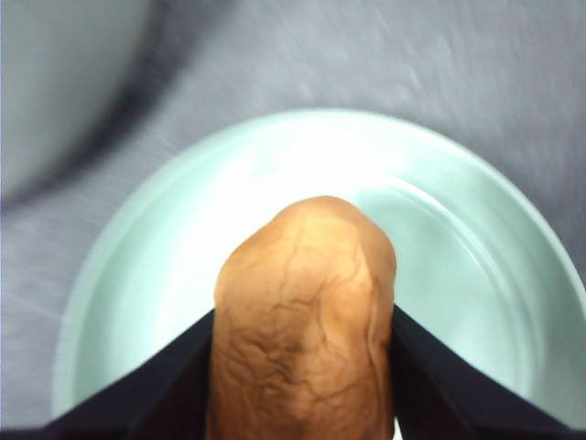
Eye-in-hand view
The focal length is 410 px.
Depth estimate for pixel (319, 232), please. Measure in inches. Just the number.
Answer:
3.7
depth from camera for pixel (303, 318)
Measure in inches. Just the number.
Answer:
3.4
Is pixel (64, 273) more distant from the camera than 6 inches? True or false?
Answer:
True.
